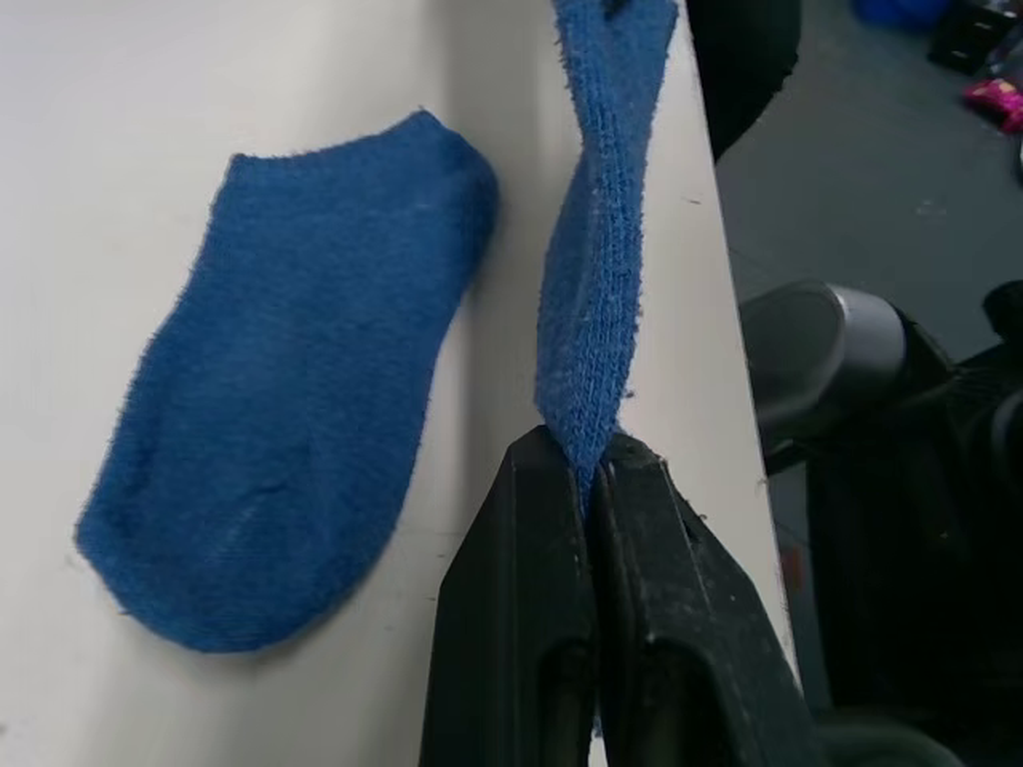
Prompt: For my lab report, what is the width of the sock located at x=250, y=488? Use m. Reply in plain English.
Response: The sock located at x=250, y=488 measures 0.072 m across.

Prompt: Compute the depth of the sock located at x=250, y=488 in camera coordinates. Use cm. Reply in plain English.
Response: Measured from the camera, the sock located at x=250, y=488 is 13.9 cm away.

